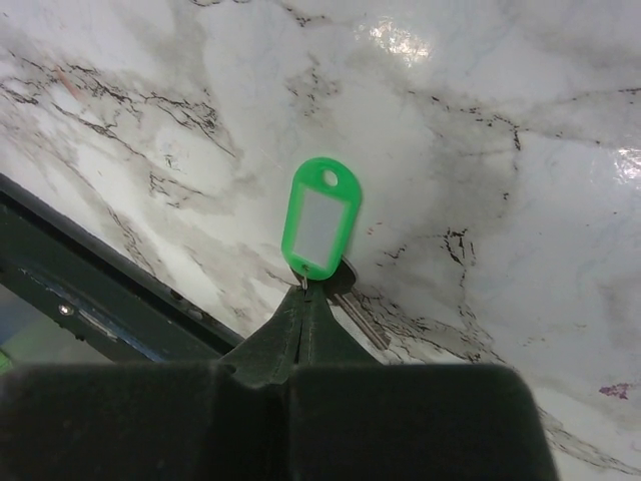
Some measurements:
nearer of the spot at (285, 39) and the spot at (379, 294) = spot at (285, 39)
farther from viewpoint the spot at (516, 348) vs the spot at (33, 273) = spot at (33, 273)
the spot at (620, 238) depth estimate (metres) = 0.095
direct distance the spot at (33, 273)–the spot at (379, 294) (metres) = 0.276
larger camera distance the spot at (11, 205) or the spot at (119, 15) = spot at (11, 205)
